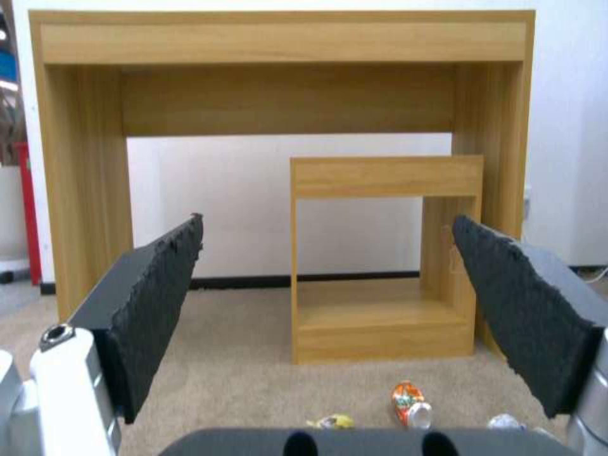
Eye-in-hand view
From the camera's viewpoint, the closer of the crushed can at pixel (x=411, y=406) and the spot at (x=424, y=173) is the crushed can at pixel (x=411, y=406).
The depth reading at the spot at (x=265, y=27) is 803 mm.
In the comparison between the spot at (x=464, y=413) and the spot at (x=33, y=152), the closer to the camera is the spot at (x=464, y=413).
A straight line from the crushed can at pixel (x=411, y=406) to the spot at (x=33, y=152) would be 1723 mm long.
